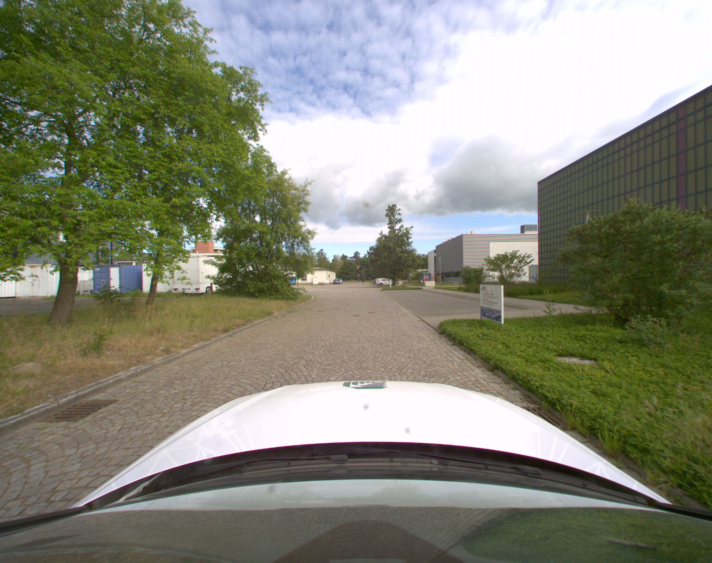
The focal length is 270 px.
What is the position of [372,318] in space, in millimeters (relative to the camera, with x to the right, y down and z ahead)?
(481, 1519, 10696)

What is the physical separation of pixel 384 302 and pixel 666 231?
13189 millimetres

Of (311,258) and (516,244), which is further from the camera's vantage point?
(516,244)

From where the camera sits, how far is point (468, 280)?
1325 inches

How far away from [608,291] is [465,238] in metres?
40.7

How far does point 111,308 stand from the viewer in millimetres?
8912

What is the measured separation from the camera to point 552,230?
23.8 meters

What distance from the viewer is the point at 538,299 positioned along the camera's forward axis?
14889 millimetres

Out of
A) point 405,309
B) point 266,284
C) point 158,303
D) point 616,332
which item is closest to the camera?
point 616,332

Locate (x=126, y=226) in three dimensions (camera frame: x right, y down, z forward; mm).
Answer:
(-5434, -1231, 6181)

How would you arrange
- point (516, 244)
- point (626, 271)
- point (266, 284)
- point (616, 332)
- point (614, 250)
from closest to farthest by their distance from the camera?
1. point (616, 332)
2. point (626, 271)
3. point (614, 250)
4. point (266, 284)
5. point (516, 244)

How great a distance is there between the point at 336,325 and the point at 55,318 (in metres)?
7.75

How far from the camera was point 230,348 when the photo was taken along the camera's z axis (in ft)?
20.6

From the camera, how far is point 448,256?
53.6 m

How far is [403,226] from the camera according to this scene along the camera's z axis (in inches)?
1779

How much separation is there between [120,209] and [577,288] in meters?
12.4

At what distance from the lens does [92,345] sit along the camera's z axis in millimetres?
5091

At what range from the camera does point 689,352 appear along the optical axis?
4499mm

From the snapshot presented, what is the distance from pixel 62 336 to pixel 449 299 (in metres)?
17.6

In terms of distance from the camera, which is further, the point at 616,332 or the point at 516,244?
the point at 516,244

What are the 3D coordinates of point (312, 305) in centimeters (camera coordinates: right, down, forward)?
(-301, 156, 1654)

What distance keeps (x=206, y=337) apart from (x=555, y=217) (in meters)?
27.8

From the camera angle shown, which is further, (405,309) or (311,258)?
(311,258)
